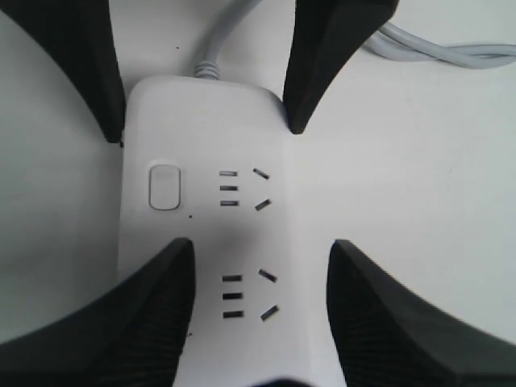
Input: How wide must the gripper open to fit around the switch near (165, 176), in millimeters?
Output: 12mm
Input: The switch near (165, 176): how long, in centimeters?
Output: 1.8cm
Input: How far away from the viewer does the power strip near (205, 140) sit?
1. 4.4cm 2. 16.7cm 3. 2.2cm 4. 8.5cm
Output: 2. 16.7cm
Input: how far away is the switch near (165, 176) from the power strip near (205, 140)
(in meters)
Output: 0.023m
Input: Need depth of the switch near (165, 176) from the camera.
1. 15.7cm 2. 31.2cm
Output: 1. 15.7cm
